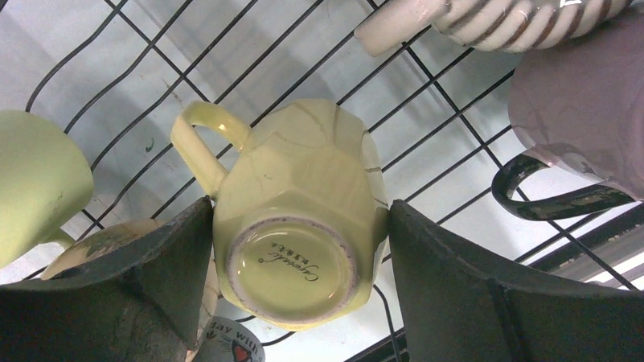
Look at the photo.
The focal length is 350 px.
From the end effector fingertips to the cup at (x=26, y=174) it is sixteen centimetres.
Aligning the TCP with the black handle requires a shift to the right.
